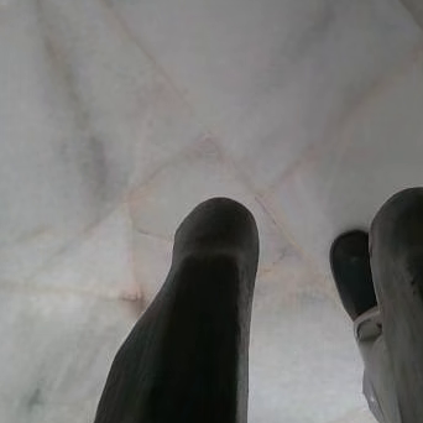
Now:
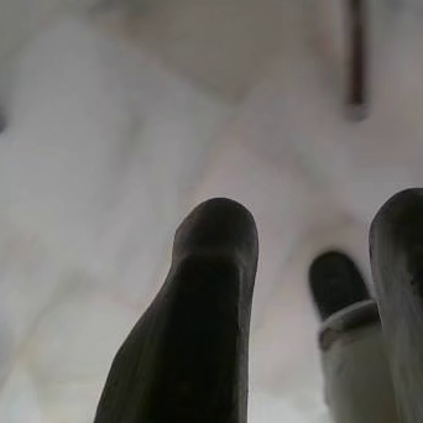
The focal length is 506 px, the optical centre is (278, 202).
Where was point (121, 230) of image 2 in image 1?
[271, 116]
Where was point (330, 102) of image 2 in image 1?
out of view
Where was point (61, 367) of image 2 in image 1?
[162, 224]
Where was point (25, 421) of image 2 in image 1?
[110, 261]
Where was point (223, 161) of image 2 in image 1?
[396, 85]
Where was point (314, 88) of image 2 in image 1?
out of view
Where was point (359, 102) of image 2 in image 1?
out of view
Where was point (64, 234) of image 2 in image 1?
[215, 99]
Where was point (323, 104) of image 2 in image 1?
out of view
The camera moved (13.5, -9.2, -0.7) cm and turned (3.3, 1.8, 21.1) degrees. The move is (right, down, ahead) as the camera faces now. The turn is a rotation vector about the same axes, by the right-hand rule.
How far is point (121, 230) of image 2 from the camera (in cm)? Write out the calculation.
Match in image 1: (271, 116)
Lens distortion: small
Corrected for the turn = (271, 116) rotated by (-3.3, -1.8, -21.1) degrees = (231, 156)
Disparity in x = 231 − 121 = 110 px
Pixels from centre = 231 − 278 = -47 px
Depth = (focal length × move right − pixels from centre × move ahead) ÷ disparity = (506 × 13.5 − (-47) × (-0.7)) ÷ 110 = (6831 − 32.9) ÷ 110 = 6798.1 ÷ 110 = 61.8 cm
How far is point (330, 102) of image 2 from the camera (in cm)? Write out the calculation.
Match in image 1: out of view, so can't triangulate
Depth ≈ 60.2 cm
